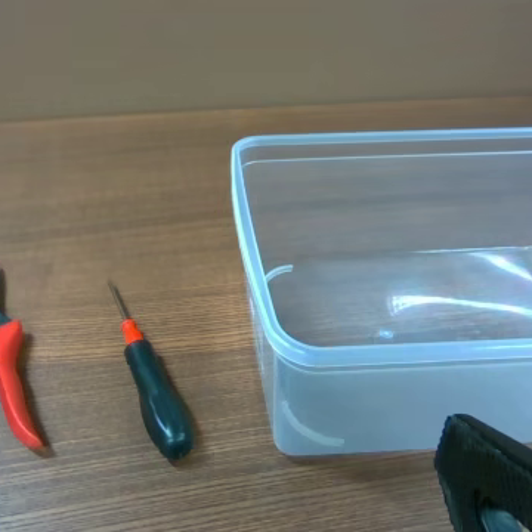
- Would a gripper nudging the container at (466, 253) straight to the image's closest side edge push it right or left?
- right
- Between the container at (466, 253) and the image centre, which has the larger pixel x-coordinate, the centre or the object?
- the object
